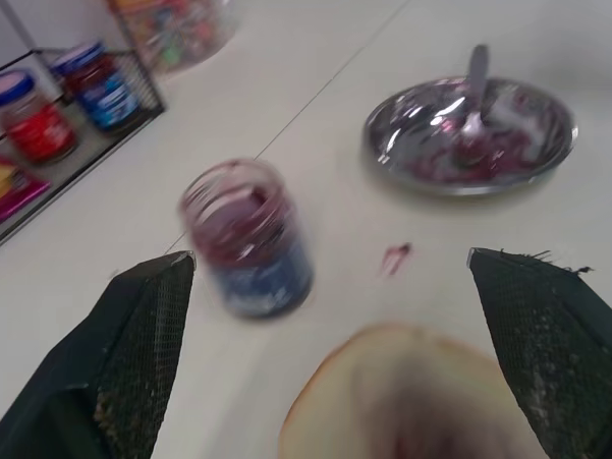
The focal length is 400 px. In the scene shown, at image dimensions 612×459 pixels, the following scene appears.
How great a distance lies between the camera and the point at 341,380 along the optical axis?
193 millimetres

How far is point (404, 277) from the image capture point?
0.246 m

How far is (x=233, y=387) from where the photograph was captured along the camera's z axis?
0.721ft

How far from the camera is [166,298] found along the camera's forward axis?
0.272 feet

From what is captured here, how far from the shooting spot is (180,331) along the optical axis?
0.298 ft

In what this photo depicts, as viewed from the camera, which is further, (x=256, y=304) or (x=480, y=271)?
(x=256, y=304)

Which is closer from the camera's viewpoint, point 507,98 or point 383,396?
point 383,396

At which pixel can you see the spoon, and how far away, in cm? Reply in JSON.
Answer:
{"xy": [475, 91], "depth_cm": 32.0}

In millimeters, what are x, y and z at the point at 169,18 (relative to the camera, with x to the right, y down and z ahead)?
(-171, -265, 498)

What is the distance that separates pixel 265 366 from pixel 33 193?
1.014ft

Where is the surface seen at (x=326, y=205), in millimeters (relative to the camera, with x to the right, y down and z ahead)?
(15, -18, 303)

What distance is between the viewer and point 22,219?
0.368 m

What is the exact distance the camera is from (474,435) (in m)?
0.168

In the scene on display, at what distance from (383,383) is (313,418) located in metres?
0.036

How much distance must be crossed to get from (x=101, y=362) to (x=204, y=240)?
0.482 ft

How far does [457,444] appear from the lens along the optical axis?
0.545ft

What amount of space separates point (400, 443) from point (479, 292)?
0.344 ft

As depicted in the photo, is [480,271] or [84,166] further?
[84,166]
